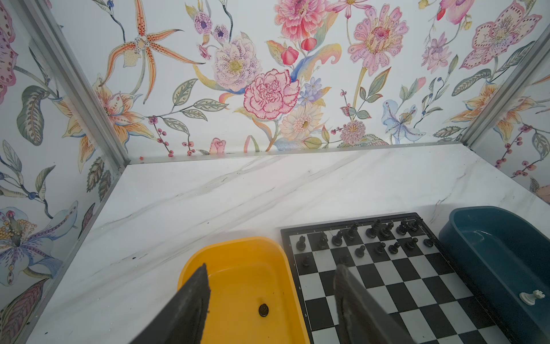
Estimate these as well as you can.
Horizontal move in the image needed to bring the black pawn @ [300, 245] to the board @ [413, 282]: right.
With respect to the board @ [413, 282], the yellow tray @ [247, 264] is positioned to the left in the frame.
